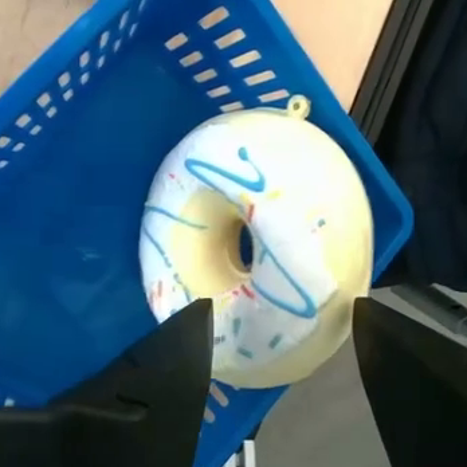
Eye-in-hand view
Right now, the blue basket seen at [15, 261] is 9.5 cm from the gripper tips.
